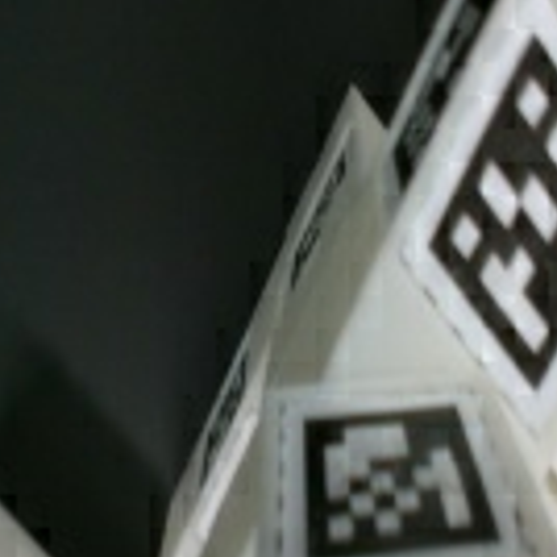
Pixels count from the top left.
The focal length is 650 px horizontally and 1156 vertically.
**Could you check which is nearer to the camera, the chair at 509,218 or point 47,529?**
The chair at 509,218.

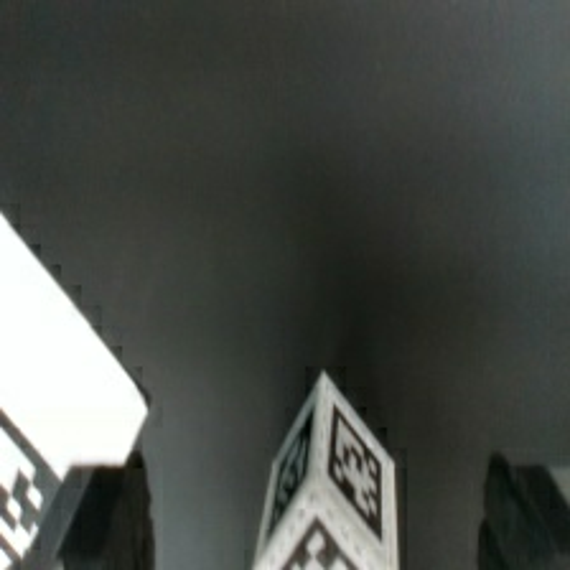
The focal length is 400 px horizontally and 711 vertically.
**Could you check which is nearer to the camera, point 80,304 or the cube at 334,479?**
The cube at 334,479.

